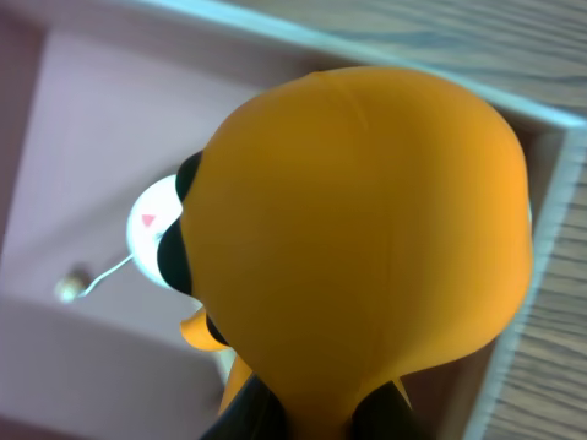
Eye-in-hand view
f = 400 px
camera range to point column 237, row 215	7.1 cm
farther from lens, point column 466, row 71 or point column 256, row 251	point column 466, row 71
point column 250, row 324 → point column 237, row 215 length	1.9 cm
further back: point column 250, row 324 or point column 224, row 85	point column 224, row 85
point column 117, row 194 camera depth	18.9 cm
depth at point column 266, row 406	6.3 cm
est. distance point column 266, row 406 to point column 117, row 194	15.3 cm
